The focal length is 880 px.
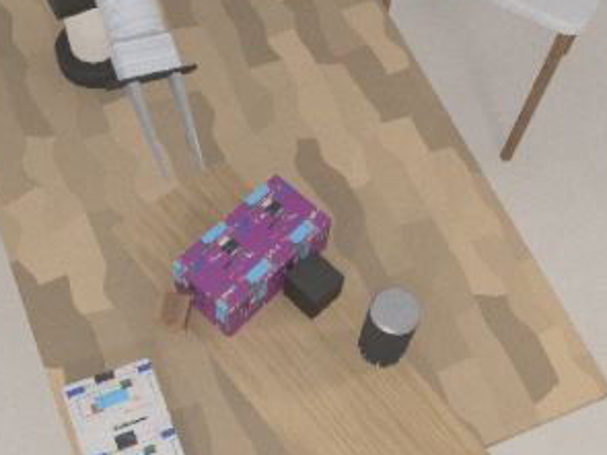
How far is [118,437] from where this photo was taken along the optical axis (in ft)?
3.58

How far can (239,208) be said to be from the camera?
3.940 feet

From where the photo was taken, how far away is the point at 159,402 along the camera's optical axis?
112.0cm

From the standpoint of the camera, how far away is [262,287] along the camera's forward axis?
1.16 meters

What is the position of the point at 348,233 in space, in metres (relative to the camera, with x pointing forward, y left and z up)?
(1.288, -0.066, -0.010)

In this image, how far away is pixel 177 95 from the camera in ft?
3.67

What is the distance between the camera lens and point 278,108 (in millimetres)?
1392

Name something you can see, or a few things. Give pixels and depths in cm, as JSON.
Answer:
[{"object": "book", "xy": [126, 435], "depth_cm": 109.5}, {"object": "cube", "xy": [313, 285], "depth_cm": 117.7}, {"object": "box", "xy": [250, 254], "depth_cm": 116.7}]

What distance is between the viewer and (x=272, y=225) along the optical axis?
1192mm

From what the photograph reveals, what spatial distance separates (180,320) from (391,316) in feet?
0.92

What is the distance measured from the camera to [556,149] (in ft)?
7.08

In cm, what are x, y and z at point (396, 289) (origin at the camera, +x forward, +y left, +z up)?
(111.0, -11.7, -7.8)
